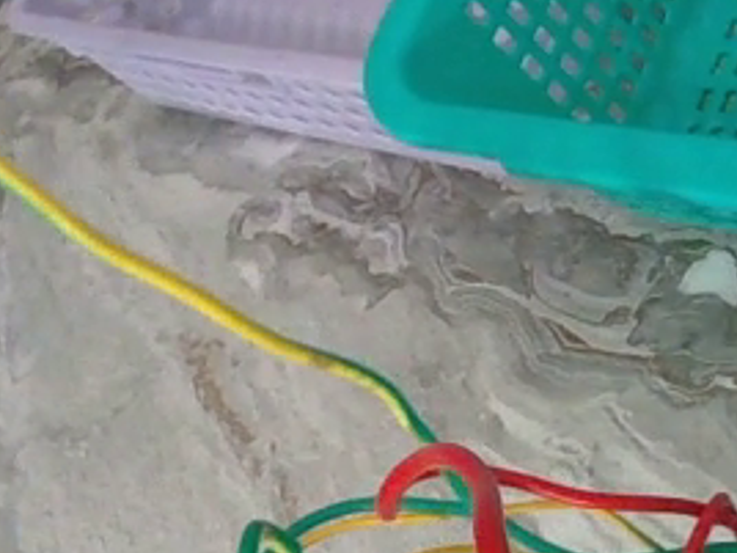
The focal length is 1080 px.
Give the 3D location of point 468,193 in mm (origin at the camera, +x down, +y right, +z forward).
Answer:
(-31, 39, 410)

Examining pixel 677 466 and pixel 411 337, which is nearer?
pixel 677 466

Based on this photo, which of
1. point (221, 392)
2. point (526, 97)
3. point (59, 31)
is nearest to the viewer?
point (526, 97)

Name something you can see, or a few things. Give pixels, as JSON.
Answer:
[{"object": "red strand", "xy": [485, 540]}]

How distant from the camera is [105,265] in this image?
1.701ft

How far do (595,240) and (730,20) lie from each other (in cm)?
9.3

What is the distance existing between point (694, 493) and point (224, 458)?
0.188 meters

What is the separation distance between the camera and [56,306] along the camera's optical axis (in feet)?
1.720

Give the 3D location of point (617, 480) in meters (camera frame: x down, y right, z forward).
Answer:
(0.062, 0.076, 0.321)

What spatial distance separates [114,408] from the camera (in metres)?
0.468

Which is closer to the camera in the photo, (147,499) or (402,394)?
(402,394)

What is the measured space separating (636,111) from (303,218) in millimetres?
154

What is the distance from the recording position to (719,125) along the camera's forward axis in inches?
13.97

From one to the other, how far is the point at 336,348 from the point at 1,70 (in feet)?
1.169

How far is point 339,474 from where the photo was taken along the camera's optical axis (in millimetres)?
384

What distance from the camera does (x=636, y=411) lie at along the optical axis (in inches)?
12.93

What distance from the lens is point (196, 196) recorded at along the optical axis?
0.504m

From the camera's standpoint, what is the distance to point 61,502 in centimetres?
46.1
